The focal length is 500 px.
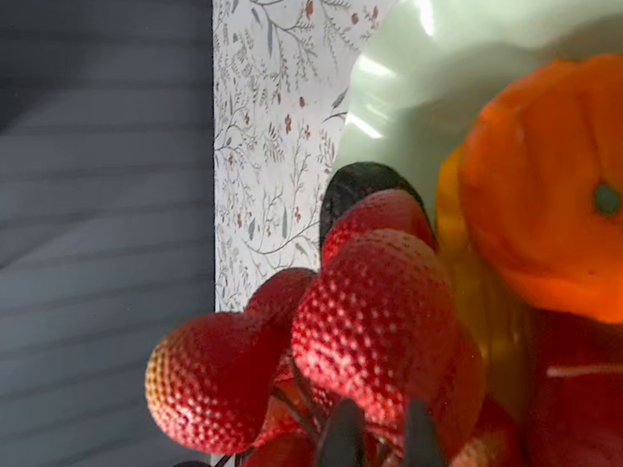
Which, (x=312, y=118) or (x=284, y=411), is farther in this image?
(x=312, y=118)

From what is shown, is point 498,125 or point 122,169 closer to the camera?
point 498,125

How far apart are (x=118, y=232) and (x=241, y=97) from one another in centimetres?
29.8

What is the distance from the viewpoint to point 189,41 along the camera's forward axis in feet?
2.382

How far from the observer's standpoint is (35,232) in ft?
2.409

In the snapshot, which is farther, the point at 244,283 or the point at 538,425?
the point at 244,283

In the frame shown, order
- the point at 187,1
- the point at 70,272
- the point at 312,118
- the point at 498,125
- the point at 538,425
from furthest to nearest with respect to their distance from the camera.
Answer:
1. the point at 70,272
2. the point at 187,1
3. the point at 312,118
4. the point at 538,425
5. the point at 498,125

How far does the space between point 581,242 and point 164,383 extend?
115 millimetres

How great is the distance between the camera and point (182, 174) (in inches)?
30.73

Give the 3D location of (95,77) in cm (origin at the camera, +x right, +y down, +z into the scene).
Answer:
(-28.6, -20.2, 69.9)

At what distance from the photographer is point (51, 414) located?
0.819 m

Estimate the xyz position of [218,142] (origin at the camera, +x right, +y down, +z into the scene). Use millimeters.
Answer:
(-124, -121, 701)

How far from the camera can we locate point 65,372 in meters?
0.807

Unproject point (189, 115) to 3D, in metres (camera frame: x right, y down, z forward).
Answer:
(-0.178, -0.168, 0.759)

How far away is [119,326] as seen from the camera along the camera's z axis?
817 millimetres

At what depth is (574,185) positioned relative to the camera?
0.369 ft

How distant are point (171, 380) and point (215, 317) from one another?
21mm

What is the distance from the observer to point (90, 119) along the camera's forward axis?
0.713 m

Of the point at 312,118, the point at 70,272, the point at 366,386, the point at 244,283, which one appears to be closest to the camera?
the point at 366,386

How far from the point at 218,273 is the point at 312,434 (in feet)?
2.093

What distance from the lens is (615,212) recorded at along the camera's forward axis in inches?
4.31

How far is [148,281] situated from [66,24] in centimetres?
35.7

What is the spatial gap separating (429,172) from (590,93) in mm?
91
